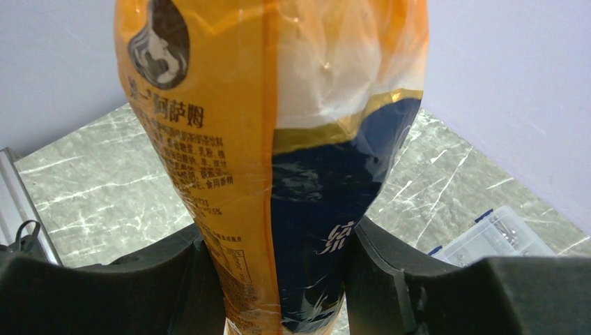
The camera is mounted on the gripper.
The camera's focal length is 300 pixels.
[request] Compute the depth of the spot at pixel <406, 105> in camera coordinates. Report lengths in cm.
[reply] approximately 6.6 cm
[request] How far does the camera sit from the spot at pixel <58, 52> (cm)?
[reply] approximately 51.0 cm
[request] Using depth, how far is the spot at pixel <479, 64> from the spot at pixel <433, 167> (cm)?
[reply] approximately 19.7 cm
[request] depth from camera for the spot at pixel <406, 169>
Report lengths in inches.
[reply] approximately 22.8 in
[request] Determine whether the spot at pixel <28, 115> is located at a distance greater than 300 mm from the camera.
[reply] yes
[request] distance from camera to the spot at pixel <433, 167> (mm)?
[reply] approximately 583 mm
